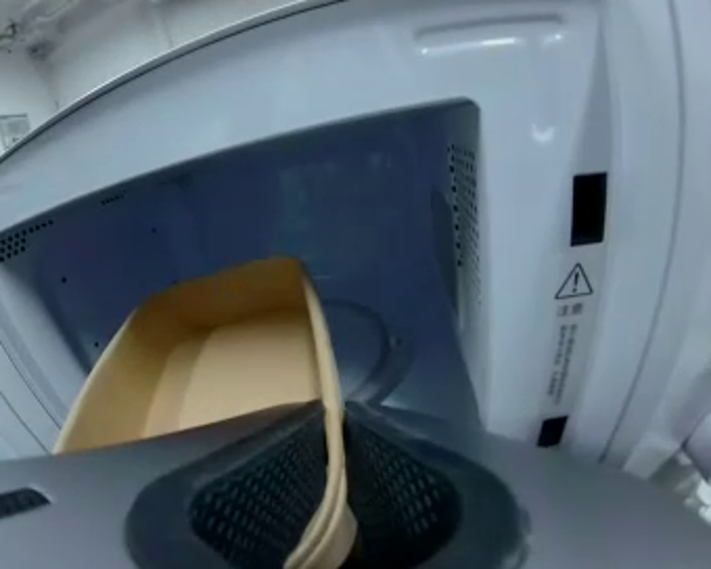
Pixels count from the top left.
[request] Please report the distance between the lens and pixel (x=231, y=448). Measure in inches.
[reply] 3.0 inches, roughly.
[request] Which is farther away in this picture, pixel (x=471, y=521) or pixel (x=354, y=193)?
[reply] Pixel (x=354, y=193) is the more distant one.
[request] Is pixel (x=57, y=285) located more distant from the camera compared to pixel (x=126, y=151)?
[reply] Yes
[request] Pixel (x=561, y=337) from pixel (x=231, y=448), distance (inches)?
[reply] Looks like 4.5 inches.
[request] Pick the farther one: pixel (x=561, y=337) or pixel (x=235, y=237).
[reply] Pixel (x=235, y=237) is farther.
